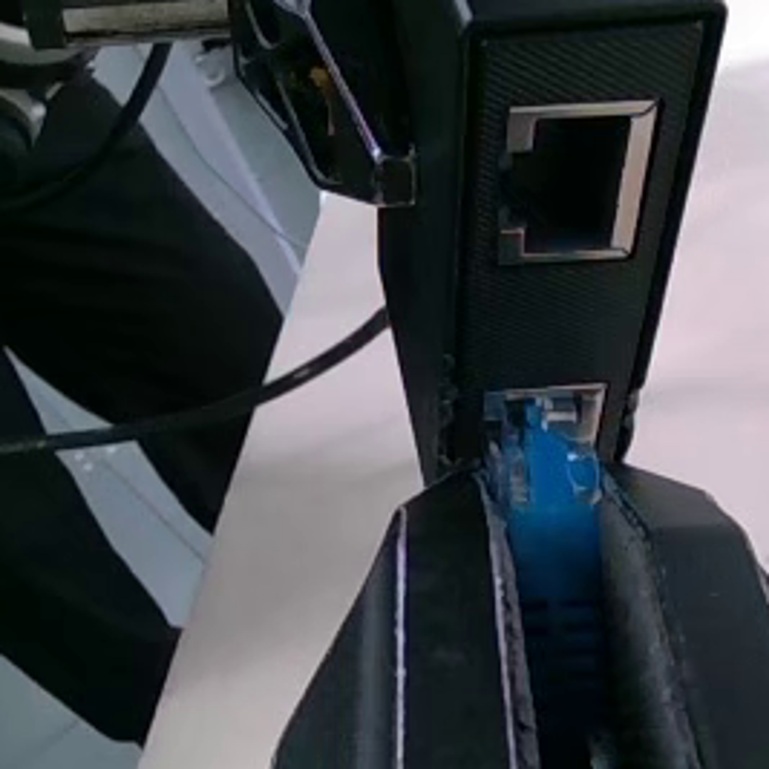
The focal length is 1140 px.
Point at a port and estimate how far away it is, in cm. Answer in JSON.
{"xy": [574, 177], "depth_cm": 8.2}
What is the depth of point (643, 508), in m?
0.084
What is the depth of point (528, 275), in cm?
8.6
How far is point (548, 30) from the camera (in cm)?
7.4
